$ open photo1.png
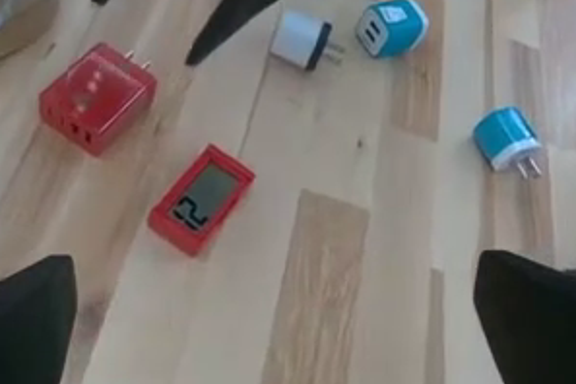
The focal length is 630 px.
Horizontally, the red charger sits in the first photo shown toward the left.
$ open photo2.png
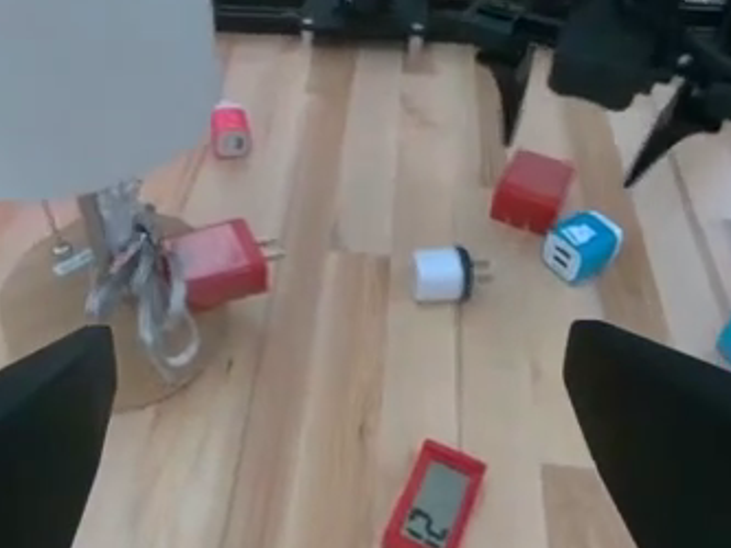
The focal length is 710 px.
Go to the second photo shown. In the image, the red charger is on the right.
